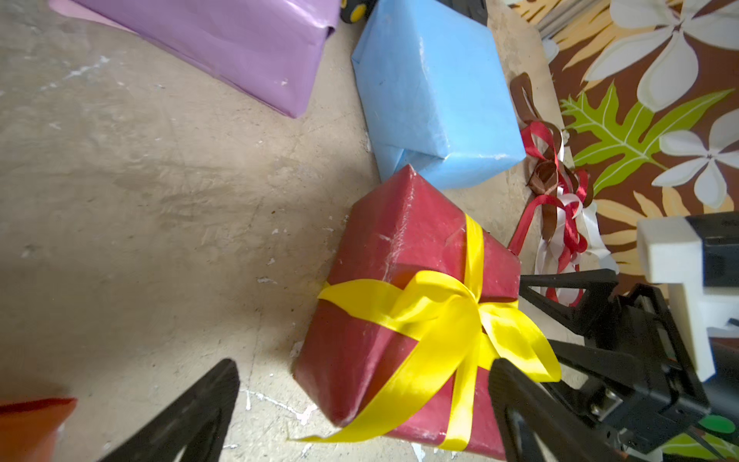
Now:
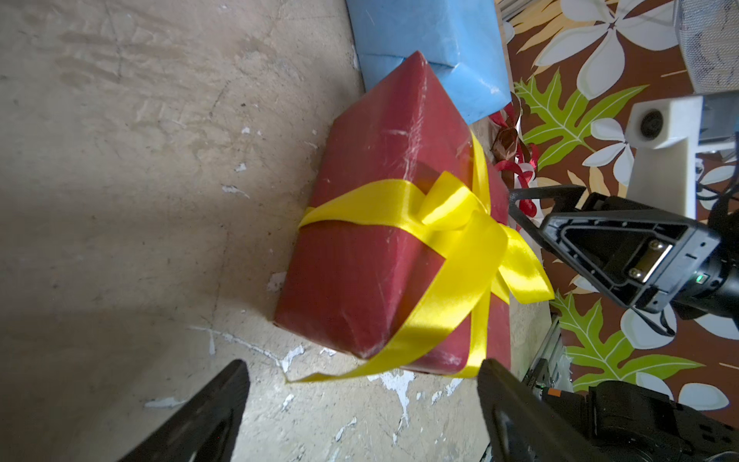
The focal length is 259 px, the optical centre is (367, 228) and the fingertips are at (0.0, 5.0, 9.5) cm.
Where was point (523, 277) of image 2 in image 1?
[520, 356]
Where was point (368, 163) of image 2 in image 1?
[361, 260]
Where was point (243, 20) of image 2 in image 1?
[274, 147]
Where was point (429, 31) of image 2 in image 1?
[422, 129]
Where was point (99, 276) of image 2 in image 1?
[177, 356]
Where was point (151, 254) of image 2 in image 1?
[209, 337]
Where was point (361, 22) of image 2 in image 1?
[371, 117]
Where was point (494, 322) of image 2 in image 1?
[483, 399]
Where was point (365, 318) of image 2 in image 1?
[342, 395]
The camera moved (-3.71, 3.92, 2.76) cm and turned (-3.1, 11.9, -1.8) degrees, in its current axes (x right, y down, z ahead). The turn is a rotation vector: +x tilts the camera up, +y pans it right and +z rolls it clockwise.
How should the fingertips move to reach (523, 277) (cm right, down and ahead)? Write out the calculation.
In image 1: (520, 356)
Lens distortion: small
Corrected for the turn = (520, 356) rotated by (3.1, -11.9, 1.8) degrees = (449, 332)
Disparity in x = 449 - 523 = -74 px
Pixels from centre = 449 - 367 = 82 px
Depth = (focal length · move right - pixels from centre · move ahead) / disparity = (259 · (-3.71) - 82 · 2.76) / (-74) = (-960.89 - 226.32) / (-74) = -1187.21 / (-74) = 16.0 cm
Right of the camera ≈ 9.6 cm
Down from the camera ≈ 2.8 cm
Offset = (right, down, depth) - fingertips = (9.6, 2.8, 16.0) - (0.0, 5.0, 9.5) = (9.6, -2.2, 6.5) cm
Between the fingers? no
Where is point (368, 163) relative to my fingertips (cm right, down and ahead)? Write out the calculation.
In image 1: (361, 260)
Lens distortion: small
Corrected for the turn = (361, 260) rotated by (3.1, -11.9, 1.8) degrees = (305, 245)
Disparity in y = 245 - 163 = 82 px
Pixels from centre = 245 - 228 = 17 px
Depth = (focal length · move down - pixels from centre · move ahead) / disparity = (259 · 3.92 - 17 · 2.76) / 82 = (1015.28 - 46.92) / 82 = 968.36 / 82 = 11.8 cm
Right of the camera ≈ 0.0 cm
Down from the camera ≈ -2.8 cm
Offset = (right, down, depth) - fingertips = (0.0, -2.8, 11.8) - (0.0, 5.0, 9.5) = (0.0, -7.8, 2.3) cm
Between the fingers? no
